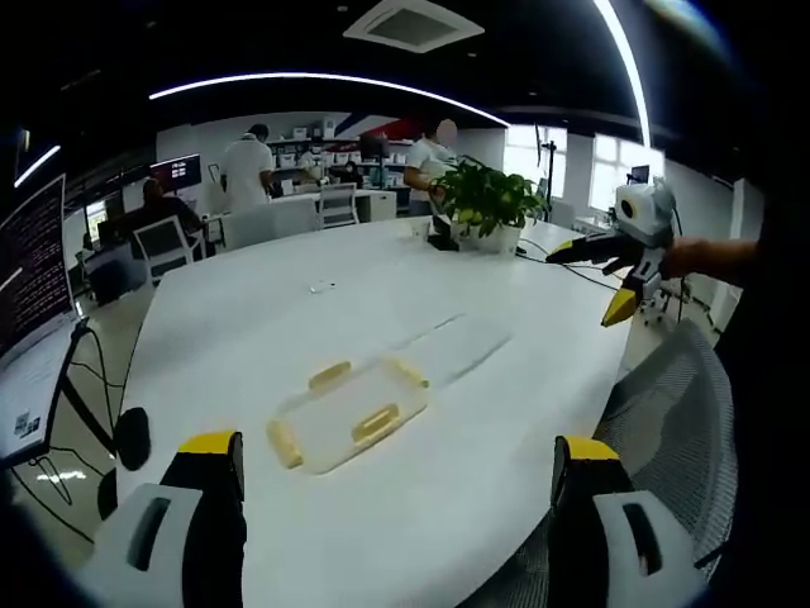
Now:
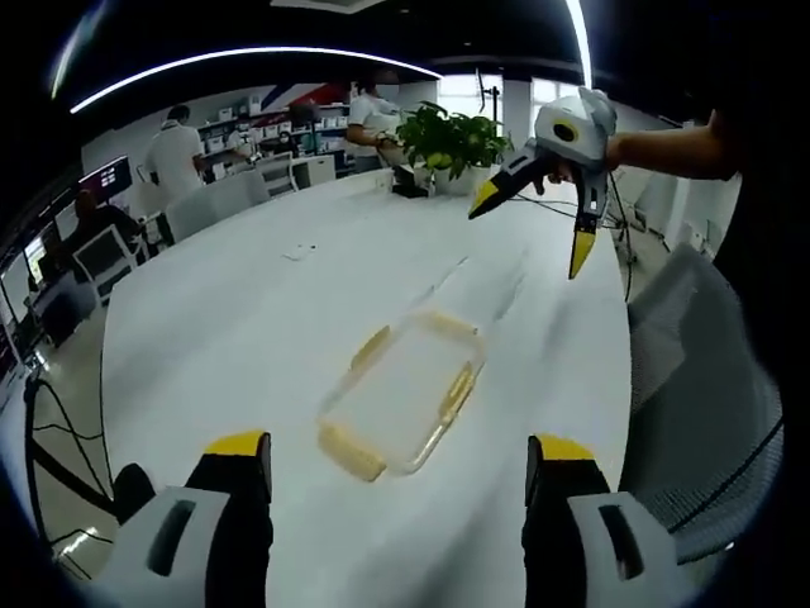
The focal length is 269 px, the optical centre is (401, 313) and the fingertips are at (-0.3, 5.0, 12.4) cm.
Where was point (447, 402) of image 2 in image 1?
[360, 430]
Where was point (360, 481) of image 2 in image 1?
[281, 466]
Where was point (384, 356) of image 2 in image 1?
[342, 386]
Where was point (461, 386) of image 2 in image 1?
[379, 422]
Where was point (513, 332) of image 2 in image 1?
[462, 392]
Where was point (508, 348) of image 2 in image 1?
[451, 405]
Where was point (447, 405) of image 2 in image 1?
[361, 433]
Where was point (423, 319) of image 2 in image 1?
[388, 364]
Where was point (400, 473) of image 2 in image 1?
[312, 471]
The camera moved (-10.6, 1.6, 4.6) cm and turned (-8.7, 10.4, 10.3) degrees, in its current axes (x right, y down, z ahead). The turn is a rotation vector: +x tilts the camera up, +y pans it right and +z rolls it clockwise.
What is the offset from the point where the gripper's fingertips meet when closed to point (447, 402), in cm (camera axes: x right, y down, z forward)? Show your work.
In image 1: (360, 430)
Lens distortion: small
Without the rotation = (360, 430) rotated by (8.7, -10.4, -10.3) degrees = (330, 397)
Parallax in x = 330 − 447 = -117 px
Pixels from centre = 330 − 401 = -71 px
Depth = (focal length × move right − pixels from centre × move ahead) / parallax = (269 × (-10.6) − (-71) × 4.6) / (-117) = (-2851.4 − (-326.6)) / (-117) = -2524.8 / (-117) = 21.6 cm
Right of the camera ≈ 3.9 cm
Down from the camera ≈ 7.5 cm
Offset = (right, down, depth) − fingertips = (3.9, 7.5, 21.6) − (-0.3, 5.0, 12.4) = (4.2, 2.5, 9.2) cm
Would closing now pinch that exact spot? no
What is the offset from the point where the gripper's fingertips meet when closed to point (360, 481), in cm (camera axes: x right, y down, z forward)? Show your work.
In image 1: (281, 466)
Lens distortion: too large to triangulate
Estimated depth ≈ 18.1 cm
Right of the camera ≈ -3.3 cm
Down from the camera ≈ 13.4 cm
Offset = (right, down, depth) − fingertips = (-3.3, 13.4, 18.1) − (-0.3, 5.0, 12.4) = (-3.0, 8.4, 5.7) cm
Would closing now pinch that exact spot? no
